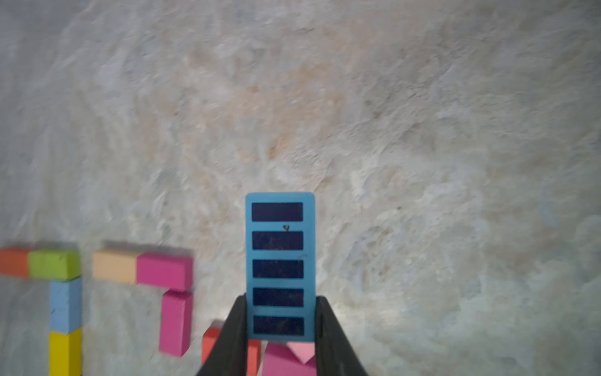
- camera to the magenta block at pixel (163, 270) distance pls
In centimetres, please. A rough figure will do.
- 23 centimetres.
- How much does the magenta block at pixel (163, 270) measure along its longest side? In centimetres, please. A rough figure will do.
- 6 centimetres.
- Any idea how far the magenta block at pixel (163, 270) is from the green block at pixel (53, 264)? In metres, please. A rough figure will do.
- 0.15 metres.
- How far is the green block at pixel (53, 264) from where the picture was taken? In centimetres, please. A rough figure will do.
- 26 centimetres.
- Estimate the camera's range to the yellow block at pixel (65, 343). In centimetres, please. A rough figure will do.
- 26 centimetres.
